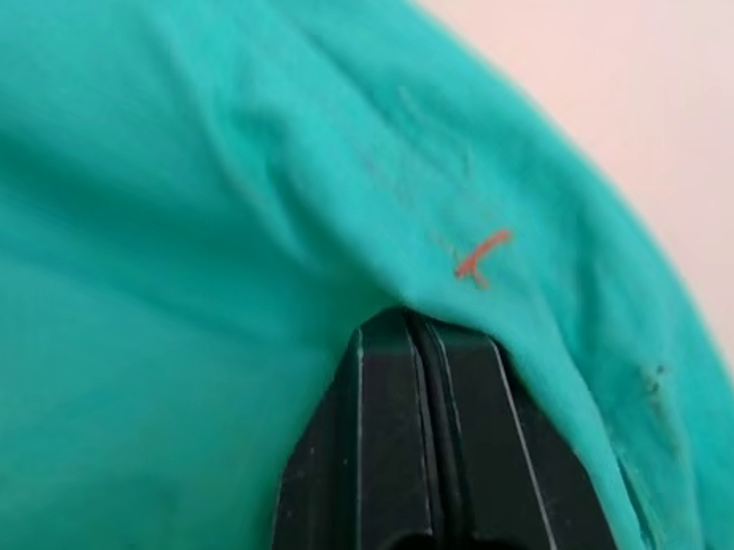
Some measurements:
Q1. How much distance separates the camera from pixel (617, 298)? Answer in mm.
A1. The depth is 99 millimeters.

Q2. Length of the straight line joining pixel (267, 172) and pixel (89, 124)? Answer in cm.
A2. Best guess: 2.8 centimeters.

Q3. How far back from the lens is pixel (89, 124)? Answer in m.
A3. About 0.094 meters from the camera.

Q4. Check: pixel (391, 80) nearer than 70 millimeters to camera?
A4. Nope.

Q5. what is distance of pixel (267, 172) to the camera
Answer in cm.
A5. 9.5 centimeters from the camera.

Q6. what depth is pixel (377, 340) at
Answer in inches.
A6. 3.0 inches or so.

